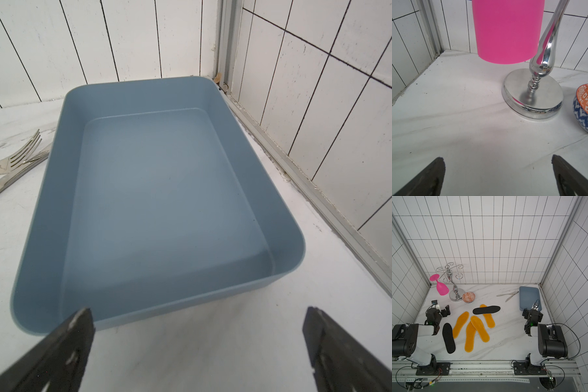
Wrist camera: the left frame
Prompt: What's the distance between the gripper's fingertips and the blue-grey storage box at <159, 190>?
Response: about 150 mm

